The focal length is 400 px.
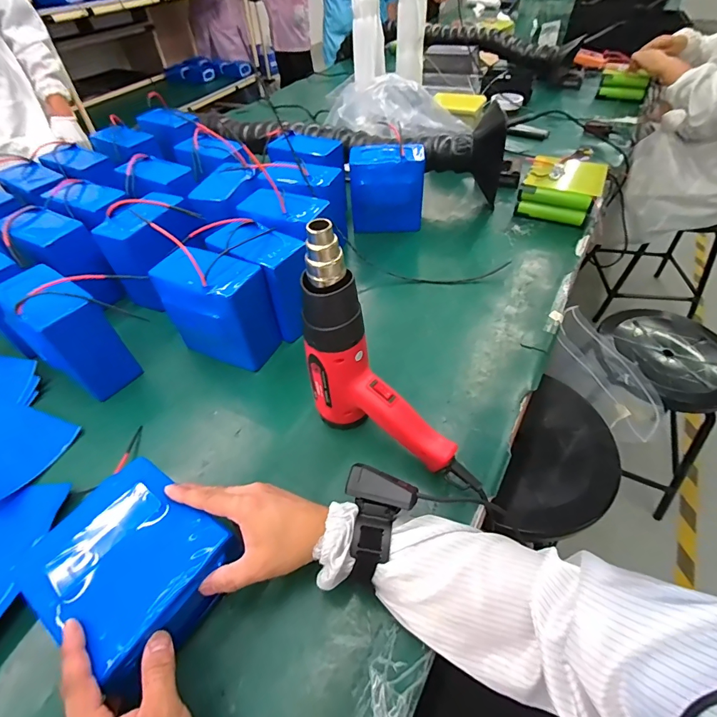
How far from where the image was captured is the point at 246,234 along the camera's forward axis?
585mm

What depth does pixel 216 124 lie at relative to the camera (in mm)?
1035

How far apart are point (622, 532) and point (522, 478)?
2.608ft

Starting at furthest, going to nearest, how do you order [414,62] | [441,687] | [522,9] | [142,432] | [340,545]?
[522,9] > [414,62] > [142,432] > [441,687] > [340,545]

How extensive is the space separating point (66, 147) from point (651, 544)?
1726mm

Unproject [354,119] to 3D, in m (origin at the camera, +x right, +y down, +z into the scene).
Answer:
(-0.009, -0.541, 0.897)

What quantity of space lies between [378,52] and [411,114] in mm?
235

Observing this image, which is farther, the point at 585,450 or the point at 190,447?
the point at 585,450

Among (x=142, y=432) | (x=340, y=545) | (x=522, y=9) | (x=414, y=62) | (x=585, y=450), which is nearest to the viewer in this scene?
(x=340, y=545)

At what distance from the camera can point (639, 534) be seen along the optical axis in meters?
1.11

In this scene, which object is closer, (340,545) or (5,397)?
(340,545)

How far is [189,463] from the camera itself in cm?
49.6

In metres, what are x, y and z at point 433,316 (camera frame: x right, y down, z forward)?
(0.121, -0.068, 0.642)

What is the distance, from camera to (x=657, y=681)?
0.24 metres

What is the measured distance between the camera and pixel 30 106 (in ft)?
3.65

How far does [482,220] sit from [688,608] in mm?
763

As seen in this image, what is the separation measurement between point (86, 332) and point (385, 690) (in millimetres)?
525

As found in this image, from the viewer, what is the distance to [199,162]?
0.80 metres

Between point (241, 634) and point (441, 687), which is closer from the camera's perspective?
point (241, 634)

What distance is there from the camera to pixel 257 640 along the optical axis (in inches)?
14.68

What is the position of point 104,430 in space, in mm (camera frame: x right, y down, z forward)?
(-346, 98, 540)

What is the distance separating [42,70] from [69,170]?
0.67m

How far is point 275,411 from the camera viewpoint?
54.6 centimetres
